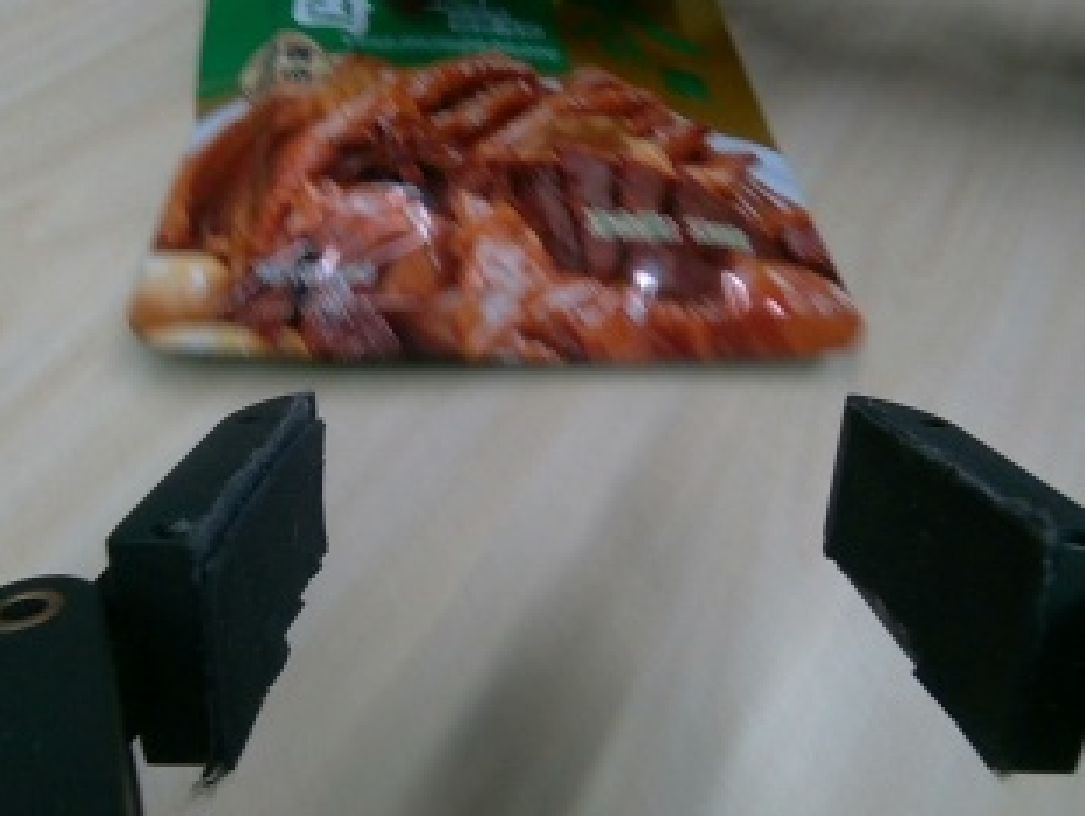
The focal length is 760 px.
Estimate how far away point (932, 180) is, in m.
0.220
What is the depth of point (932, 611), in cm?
7.8
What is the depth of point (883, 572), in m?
0.086
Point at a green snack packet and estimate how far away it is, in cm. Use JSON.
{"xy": [481, 187], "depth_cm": 17.9}
